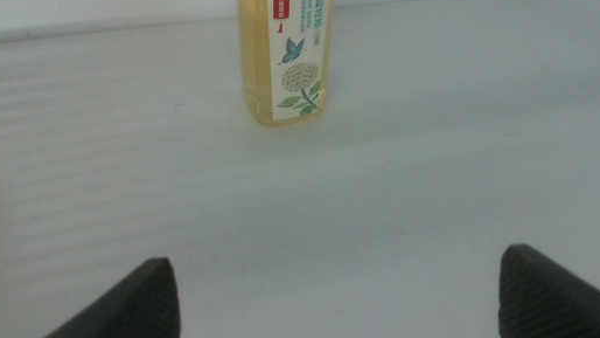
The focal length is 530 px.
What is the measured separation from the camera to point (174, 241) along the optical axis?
34.6 centimetres

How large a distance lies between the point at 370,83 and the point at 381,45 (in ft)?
0.204

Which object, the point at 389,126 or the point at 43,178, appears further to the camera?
the point at 389,126

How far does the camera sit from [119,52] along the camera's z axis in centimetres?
48.4

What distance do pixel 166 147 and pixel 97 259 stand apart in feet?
0.330

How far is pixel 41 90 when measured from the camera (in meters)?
0.446

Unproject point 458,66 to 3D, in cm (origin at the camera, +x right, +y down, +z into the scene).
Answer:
(14.6, -9.5, 47.9)

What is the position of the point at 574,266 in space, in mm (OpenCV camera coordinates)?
(178, 63, 335)

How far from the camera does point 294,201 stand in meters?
0.369

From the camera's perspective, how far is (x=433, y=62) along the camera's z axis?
0.483 metres

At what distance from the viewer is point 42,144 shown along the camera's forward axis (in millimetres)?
404

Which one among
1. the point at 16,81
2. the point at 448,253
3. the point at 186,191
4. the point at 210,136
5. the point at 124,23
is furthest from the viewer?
the point at 124,23

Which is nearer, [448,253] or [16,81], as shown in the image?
[448,253]

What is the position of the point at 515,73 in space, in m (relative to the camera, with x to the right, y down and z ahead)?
(0.197, -0.088, 0.474)

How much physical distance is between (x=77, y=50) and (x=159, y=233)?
8.88 inches

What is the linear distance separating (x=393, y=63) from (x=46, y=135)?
294mm

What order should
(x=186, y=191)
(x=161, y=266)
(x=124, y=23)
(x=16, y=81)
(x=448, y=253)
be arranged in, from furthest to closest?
(x=124, y=23) → (x=16, y=81) → (x=186, y=191) → (x=448, y=253) → (x=161, y=266)

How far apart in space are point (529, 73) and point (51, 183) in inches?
15.95

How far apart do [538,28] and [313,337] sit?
403mm

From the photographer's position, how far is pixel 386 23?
0.525 m

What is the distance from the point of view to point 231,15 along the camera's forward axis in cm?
52.2

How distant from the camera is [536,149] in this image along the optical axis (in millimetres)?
407

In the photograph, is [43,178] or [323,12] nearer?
[323,12]
